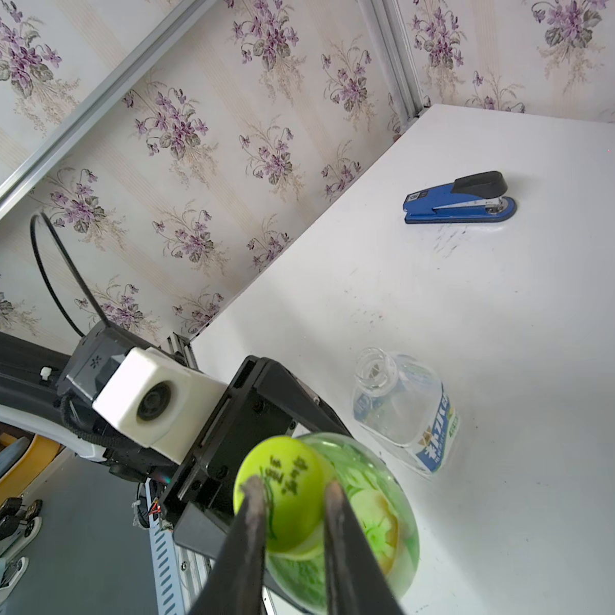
The fingertips will meet the yellow-green cap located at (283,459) after a gripper-frame move of 0.2 cm left, 0.9 cm up and 0.5 cm forward.
